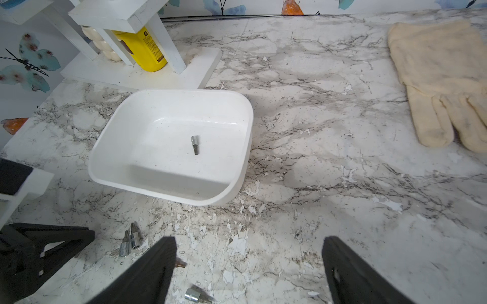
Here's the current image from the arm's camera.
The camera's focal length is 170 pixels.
Exercise: find the lateral displacement from the fingertips to the glossy white storage box seen at 142,159. A rough figure will do.
=> left: 8 inches
to point at the cream glove seen at 438,54 how must the gripper move in left right and up down
A rough figure will do.
=> right: 12 inches / up: 4 inches
Distance from the jaw tips to the glossy white storage box seen at 142,159 along the approach axis? A rough figure will do.
=> 8 inches
Tell me how much farther the gripper must advance to line up with the cream glove seen at 438,54. A rough figure will do.
=> 10 inches
